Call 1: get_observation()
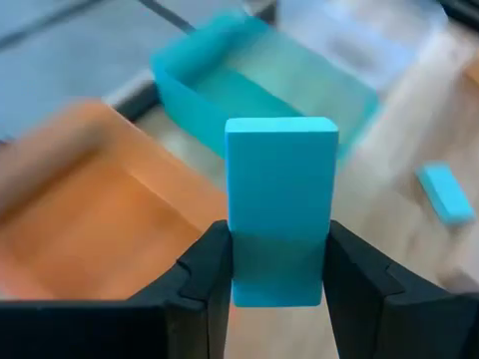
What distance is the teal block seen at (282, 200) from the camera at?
It's 8.9 cm away.
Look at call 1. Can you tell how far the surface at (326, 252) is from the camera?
About 9.2 cm.
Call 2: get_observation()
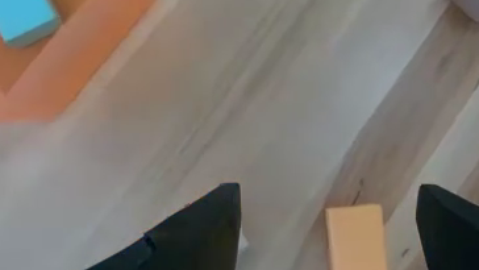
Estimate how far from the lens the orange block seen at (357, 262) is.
That's 22.5 cm.
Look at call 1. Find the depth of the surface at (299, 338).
Approximately 24.2 cm.
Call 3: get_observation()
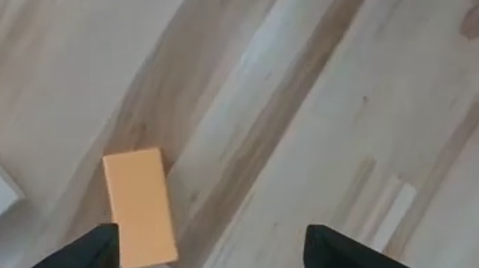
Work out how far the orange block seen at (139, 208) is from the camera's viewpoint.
The camera is 22.1 cm from the orange block seen at (139, 208).
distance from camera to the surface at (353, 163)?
26.3 cm or so.
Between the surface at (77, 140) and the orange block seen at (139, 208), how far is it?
It's about 5.1 cm.
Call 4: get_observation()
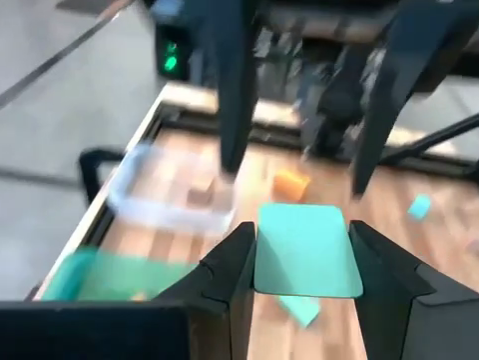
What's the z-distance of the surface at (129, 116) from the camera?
223.0 cm, roughly.
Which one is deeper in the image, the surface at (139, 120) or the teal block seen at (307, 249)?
Looks like the surface at (139, 120).
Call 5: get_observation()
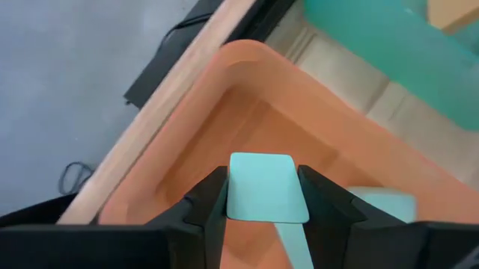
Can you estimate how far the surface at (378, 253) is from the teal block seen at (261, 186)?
Best guess: 4.9 cm.
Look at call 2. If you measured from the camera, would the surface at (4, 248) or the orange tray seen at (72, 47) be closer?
The nearer one is the orange tray seen at (72, 47).
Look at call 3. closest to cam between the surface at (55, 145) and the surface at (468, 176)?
Pretty sure it's the surface at (55, 145).
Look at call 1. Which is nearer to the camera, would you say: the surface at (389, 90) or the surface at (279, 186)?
The surface at (279, 186) is closer to the camera.
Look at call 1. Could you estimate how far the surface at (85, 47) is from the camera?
Around 157.6 cm.
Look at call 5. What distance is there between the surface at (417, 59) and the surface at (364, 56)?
Around 3.9 cm.
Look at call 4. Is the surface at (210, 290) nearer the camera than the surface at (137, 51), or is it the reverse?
The closer one is the surface at (210, 290).
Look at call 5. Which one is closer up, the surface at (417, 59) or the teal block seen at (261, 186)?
Should be the teal block seen at (261, 186).
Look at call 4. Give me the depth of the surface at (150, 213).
About 48.5 cm from the camera.
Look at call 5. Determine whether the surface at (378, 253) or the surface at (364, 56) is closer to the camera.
The surface at (378, 253), I think.
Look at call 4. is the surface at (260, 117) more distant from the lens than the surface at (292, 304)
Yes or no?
Yes.
